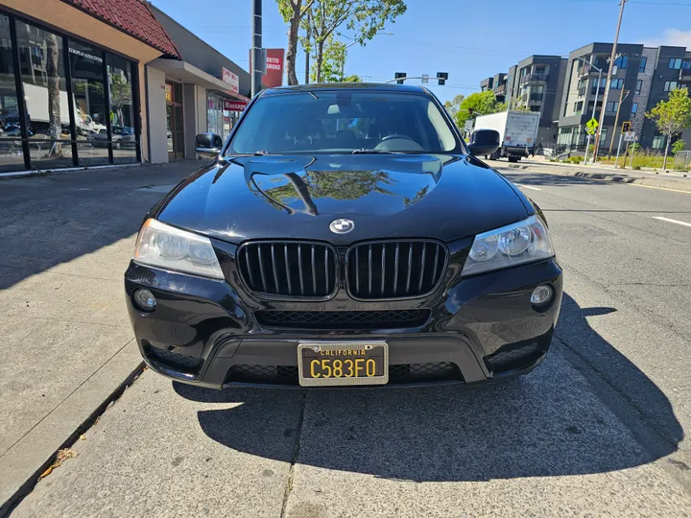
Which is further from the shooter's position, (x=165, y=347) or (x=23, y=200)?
(x=23, y=200)

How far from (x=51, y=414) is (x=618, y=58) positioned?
248 ft

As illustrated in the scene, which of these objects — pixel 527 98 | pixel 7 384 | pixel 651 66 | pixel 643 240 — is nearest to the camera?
pixel 7 384

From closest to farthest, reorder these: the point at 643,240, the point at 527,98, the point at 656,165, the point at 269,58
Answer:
the point at 643,240
the point at 269,58
the point at 656,165
the point at 527,98

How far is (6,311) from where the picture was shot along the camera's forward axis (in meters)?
3.41

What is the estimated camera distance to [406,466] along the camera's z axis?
6.66 feet

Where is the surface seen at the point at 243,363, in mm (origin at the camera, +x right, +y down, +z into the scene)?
(-414, 422, 1927)

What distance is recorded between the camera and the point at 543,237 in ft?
7.11

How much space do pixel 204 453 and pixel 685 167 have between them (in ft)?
131

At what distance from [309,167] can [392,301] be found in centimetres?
110

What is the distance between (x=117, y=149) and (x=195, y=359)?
45.8 ft

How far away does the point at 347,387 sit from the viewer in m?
1.98

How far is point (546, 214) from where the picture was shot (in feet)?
28.3

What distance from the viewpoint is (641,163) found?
124ft

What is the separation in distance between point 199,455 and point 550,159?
59.0 meters

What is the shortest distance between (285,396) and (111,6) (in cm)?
1285

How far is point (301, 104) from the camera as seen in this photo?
12.1 ft

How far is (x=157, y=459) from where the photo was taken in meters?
2.08

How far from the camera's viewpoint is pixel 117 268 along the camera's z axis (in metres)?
4.48

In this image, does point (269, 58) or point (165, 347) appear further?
point (269, 58)

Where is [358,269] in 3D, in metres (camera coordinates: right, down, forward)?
(0.05, 0.04, 1.93)

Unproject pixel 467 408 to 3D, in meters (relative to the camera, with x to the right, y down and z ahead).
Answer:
(0.63, 0.77, 2.45)

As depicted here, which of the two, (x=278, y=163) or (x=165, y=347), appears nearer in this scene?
(x=165, y=347)
